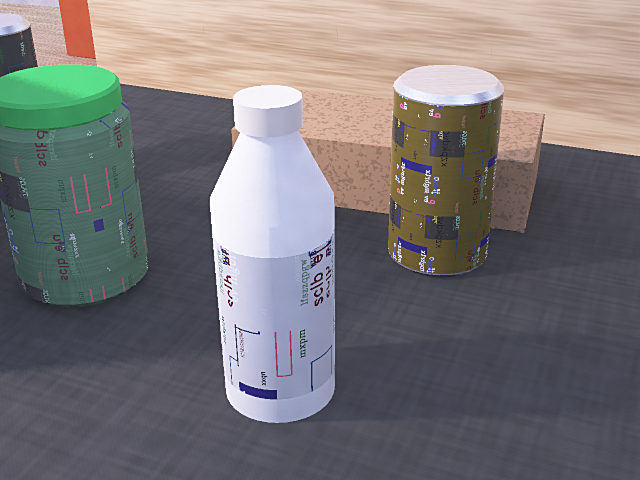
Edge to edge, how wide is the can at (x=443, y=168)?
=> For the can at (x=443, y=168), the width is 6.4cm.
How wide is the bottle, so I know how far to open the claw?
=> Width-wise, the bottle comes in at 5.6cm.
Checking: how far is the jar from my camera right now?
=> The camera depth at the jar is 46.0cm.
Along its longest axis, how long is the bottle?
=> Along its longest axis, the bottle measures 16.5cm.
